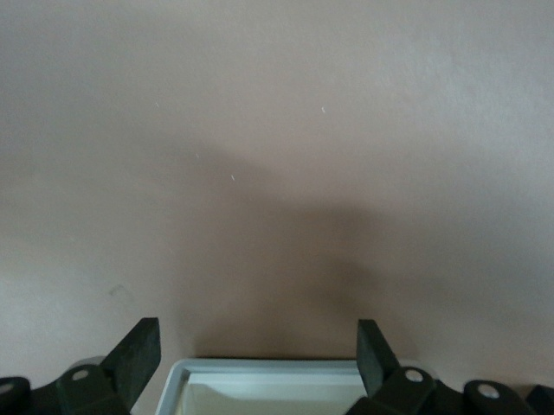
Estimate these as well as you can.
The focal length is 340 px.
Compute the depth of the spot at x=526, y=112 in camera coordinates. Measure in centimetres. 26.6 centimetres.
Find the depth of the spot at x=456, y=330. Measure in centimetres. 35.9 centimetres.
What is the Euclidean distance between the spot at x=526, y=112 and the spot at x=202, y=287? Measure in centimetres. 32.9 centimetres.
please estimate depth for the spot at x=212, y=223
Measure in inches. 12.4 inches.
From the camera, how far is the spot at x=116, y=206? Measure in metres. 0.312 metres.
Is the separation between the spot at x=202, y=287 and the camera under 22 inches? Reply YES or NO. YES.
